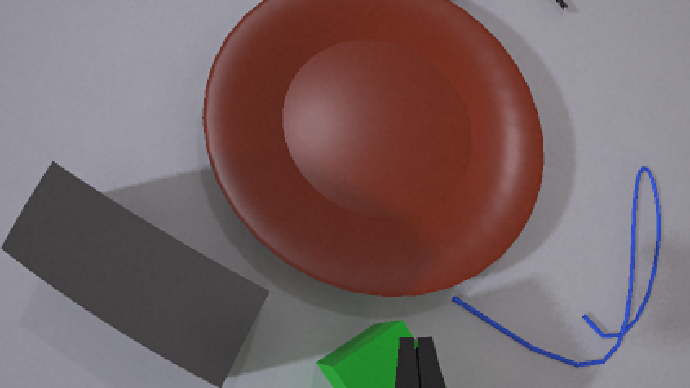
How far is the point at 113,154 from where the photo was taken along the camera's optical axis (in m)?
0.241

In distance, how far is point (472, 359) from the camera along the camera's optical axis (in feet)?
0.818

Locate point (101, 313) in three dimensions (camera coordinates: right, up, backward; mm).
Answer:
(-95, -46, -170)

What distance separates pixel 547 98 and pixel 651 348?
19.2cm

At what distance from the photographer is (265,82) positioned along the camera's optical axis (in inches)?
10.28

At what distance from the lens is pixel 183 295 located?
179mm

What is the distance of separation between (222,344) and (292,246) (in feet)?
0.220

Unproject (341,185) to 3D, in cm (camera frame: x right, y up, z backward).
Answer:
(-0.2, 0.5, -25.9)

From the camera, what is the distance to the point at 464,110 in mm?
290

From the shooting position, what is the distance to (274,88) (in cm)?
26.4

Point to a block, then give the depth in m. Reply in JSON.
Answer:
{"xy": [375, 383], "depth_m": 0.192}

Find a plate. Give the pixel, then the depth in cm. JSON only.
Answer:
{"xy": [372, 134], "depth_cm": 27.2}

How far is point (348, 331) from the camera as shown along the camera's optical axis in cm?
24.1

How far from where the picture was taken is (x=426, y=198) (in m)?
0.267
